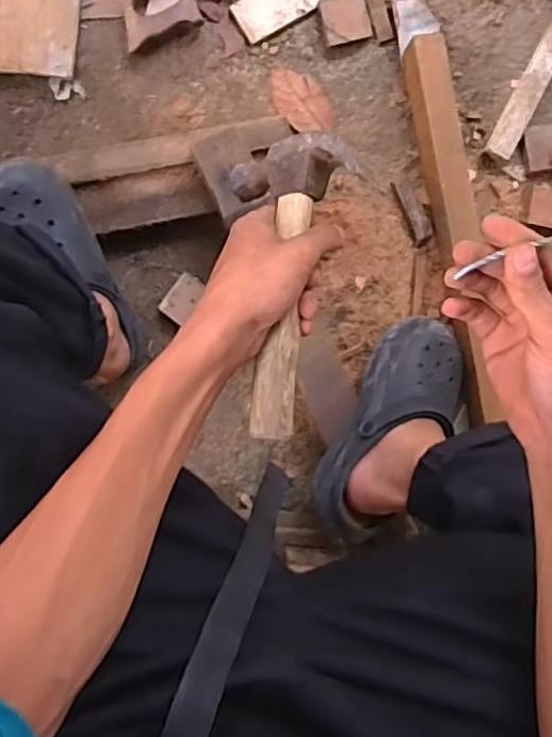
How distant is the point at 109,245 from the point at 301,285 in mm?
443

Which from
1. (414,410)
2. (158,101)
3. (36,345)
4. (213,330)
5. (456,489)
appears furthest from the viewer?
(158,101)

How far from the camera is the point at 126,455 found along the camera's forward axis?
1.267 feet

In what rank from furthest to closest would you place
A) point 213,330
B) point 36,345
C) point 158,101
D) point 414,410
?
point 158,101
point 414,410
point 36,345
point 213,330

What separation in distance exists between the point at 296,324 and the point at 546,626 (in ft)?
0.757

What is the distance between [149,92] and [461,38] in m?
0.422

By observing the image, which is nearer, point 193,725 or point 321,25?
point 193,725

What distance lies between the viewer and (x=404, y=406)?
0.730 m

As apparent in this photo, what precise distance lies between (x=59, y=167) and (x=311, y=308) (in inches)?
18.01

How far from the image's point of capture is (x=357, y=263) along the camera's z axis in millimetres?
832

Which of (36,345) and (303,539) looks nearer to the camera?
(36,345)

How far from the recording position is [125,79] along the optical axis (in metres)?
0.776

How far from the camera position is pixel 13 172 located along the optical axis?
0.692 metres

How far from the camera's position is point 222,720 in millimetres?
400

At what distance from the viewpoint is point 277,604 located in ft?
1.509

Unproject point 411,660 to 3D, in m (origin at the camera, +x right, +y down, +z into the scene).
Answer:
(0.086, 0.178, 0.446)

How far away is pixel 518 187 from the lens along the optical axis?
816 millimetres

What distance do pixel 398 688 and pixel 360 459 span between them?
312 millimetres

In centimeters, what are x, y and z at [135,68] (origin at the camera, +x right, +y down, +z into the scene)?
(-17.8, -37.9, 77.0)

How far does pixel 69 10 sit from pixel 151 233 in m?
0.296

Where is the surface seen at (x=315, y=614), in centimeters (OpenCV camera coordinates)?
(2.7, 15.6, 46.1)

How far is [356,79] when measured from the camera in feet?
2.663

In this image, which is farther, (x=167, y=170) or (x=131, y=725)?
(x=167, y=170)
